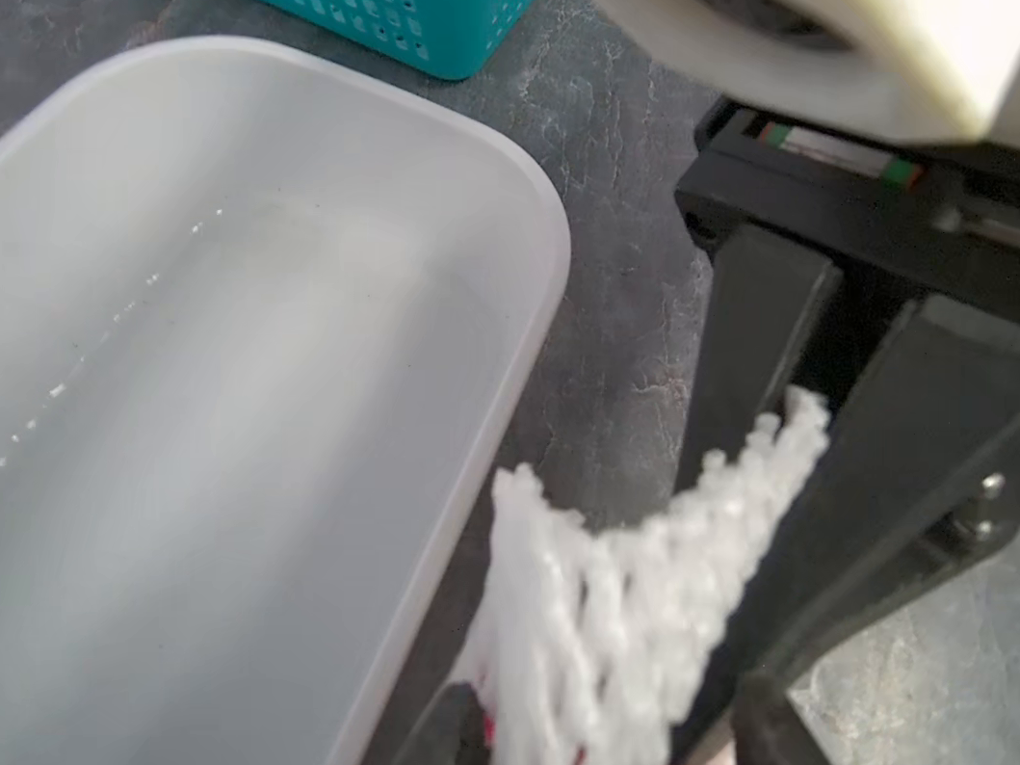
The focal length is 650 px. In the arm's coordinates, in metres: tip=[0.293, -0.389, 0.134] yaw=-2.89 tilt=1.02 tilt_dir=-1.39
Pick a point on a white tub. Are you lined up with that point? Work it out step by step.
White tub: pixel (65, 380)
Spot straight below the gripper: (555, 743)
Offset right in the picture ≈ -0.165 m
Offset up in the picture ≈ 0.097 m
Picture right, in the arm's axes = (cos(yaw), sin(yaw)) = (cos(-2.89), sin(-2.89)) = (-0.969, -0.249)
Picture up, in the arm's axes = (-sin(yaw), cos(yaw)) = (0.249, -0.969)
Move = offset right · picture right + offset up · picture up = -0.165 · (-0.969, -0.249) + 0.097 · (0.249, -0.969) = (0.184, -0.053) m
Target = tip + move = (0.293, -0.389) + (0.184, -0.053) = (0.477, -0.442) m
Distance to move = √(0.184² + (-0.053)²) = 0.191 m
Lined up (within 0.02 m)? 0.191 ≥ 0.02, so no
